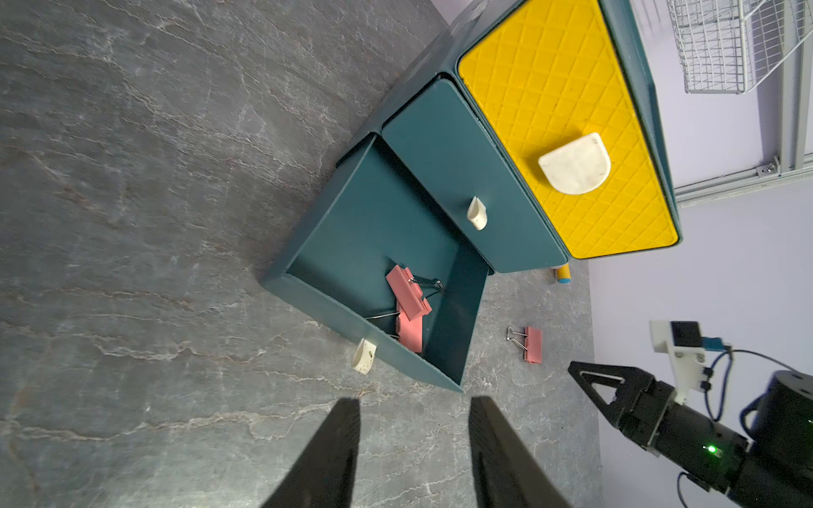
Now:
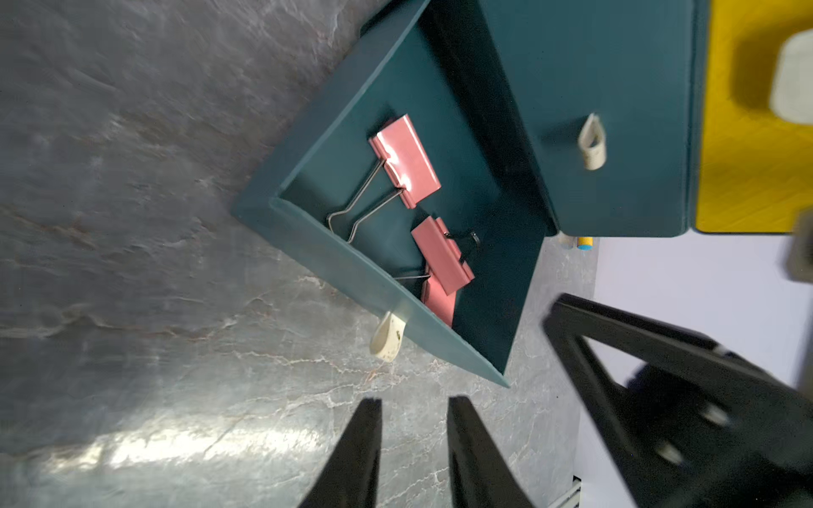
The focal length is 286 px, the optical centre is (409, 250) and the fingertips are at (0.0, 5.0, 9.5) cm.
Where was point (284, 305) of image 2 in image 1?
[295, 340]
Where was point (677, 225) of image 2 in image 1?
[560, 256]
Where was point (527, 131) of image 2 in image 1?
[445, 210]
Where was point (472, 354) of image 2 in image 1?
[432, 370]
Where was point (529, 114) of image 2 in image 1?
[441, 201]
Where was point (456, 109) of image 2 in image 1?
[412, 198]
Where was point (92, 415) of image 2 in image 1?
[188, 405]
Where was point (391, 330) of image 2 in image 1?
[364, 351]
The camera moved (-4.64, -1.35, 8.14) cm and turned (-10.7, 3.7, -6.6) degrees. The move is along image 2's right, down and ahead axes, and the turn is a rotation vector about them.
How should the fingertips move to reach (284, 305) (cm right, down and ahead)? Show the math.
In image 1: (295, 340)
Lens distortion: small, but non-square pixels can throw off triangulation
Depth by eye ≈ 14.7 cm
Right of the camera = (x - centre x) * depth / focal length = (284 - 409) * 14.7 / 286 = -6.4 cm
Down from the camera = (y - centre y) * depth / focal length = (305 - 250) * 14.7 / 286 = 2.8 cm
Offset = (right, down, depth) - fingertips = (-6.4, 2.8, 14.7) - (0.0, 5.0, 9.5) = (-6.4, -2.2, 5.2) cm
Would the fingertips close on that exact spot? no
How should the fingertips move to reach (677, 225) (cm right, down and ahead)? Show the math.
In image 1: (560, 256)
Lens distortion: small
With the camera's turn undone = (560, 256) rotated by (10.7, -3.7, 6.6) degrees = (540, 219)
Shift in x = 540 - 677 = -137 px
Pixels from centre = 540 - 409 = 131 px
Depth = (focal length * move right - pixels from centre * move ahead) / shift = (286 * (-4.64) - 131 * 8.14) / (-137) = (-1327.04 - 1066.34) / (-137) = -2393.38 / (-137) = 17.5 cm
Right of the camera = (x - centre x) * depth / focal length = (677 - 409) * 17.5 / 286 = 16.4 cm
Down from the camera = (y - centre y) * depth / focal length = (225 - 250) * 17.5 / 286 = -1.5 cm
Offset = (right, down, depth) - fingertips = (16.4, -1.5, 17.5) - (0.0, 5.0, 9.5) = (16.4, -6.5, 8.0) cm
Would the fingertips close on that exact spot? no
